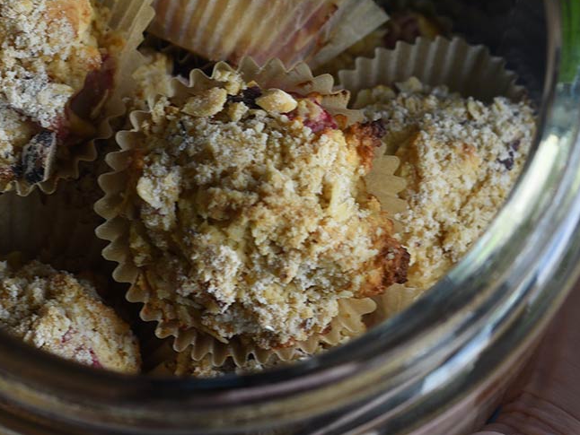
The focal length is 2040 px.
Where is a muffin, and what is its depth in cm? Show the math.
Location: (249, 211)
Edge pixels: (113, 155), (405, 274)
Size in the image = √((405 − 113)² + (274 − 155)²) = 315 px
Actual size ≈ 5.0 cm
Depth = focal length × actual size ÷ size in the image = 2040 × 5.0 ÷ 315 = 32.4 cm
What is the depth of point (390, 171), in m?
0.340
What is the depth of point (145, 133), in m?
0.331
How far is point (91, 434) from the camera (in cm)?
30.0
